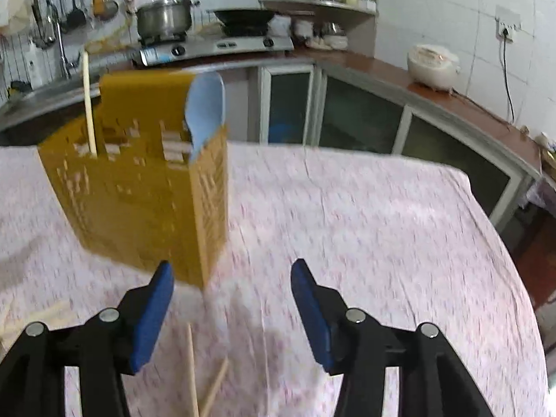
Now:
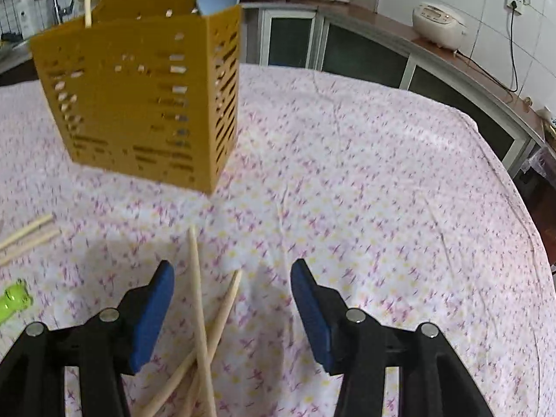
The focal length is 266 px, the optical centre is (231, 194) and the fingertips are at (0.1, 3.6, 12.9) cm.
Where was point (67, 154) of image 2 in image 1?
[78, 241]
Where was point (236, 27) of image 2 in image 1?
[221, 145]
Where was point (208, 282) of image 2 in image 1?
[200, 365]
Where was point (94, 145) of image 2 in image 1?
[102, 243]
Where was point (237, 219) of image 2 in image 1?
[226, 315]
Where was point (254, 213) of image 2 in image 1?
[240, 310]
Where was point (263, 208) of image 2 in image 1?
[248, 305]
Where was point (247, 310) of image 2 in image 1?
[232, 390]
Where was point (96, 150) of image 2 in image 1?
[104, 244]
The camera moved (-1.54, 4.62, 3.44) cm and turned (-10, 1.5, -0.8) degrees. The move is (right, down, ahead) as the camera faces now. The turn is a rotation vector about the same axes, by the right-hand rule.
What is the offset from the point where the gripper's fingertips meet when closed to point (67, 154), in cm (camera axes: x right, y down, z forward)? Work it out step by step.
Match in image 1: (78, 241)
Lens distortion: too large to triangulate
Depth: about 23.2 cm
Right of the camera: about -16.6 cm
Down from the camera: about -4.1 cm
From the fingertips = (right, down, depth) - fingertips = (-16.6, -4.1, 23.2) - (0.1, 3.6, 12.9) = (-16.7, -7.7, 10.3) cm
If I closed now, would that point be between the fingertips? no
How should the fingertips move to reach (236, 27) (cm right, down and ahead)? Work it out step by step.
Match in image 1: (221, 145)
Lens distortion: too large to triangulate
Depth: about 15.7 cm
Right of the camera: about 0.4 cm
Down from the camera: about -11.5 cm
From the fingertips = (right, down, depth) - fingertips = (0.4, -11.5, 15.7) - (0.1, 3.6, 12.9) = (0.3, -15.1, 2.8) cm
If I closed now, would that point be between the fingertips? no
